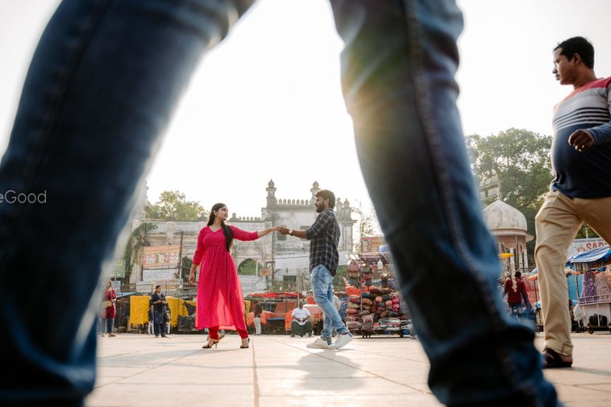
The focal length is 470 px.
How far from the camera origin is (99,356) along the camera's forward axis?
455 centimetres

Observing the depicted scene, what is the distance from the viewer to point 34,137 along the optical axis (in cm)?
58

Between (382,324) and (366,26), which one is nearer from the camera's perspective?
(366,26)

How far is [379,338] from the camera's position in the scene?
1172cm

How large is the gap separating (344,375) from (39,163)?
241 cm

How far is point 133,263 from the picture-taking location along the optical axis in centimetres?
4174

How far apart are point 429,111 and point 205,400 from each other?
1418mm

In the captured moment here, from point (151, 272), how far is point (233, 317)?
3517 centimetres

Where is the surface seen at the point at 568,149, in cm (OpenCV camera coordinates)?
(185, -38, 340)

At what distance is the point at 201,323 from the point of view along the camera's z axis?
20.2 feet

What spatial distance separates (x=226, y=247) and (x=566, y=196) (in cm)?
438

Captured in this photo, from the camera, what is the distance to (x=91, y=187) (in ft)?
1.90

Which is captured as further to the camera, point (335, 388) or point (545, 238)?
point (545, 238)

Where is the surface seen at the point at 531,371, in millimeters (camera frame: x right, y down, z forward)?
(309, 232, 649)

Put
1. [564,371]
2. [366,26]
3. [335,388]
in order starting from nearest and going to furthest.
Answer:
[366,26] < [335,388] < [564,371]

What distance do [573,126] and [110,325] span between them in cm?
1655

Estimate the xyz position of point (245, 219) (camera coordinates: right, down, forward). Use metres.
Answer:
(-6.10, 1.65, 46.97)

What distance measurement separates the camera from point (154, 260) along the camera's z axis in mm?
39734

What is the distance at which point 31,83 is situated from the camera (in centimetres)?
61

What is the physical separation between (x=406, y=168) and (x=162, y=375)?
95.4 inches

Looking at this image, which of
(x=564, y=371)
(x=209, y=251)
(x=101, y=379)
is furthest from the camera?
(x=209, y=251)

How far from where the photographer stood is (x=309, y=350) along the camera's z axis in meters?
5.79

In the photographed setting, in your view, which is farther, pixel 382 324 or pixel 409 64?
pixel 382 324
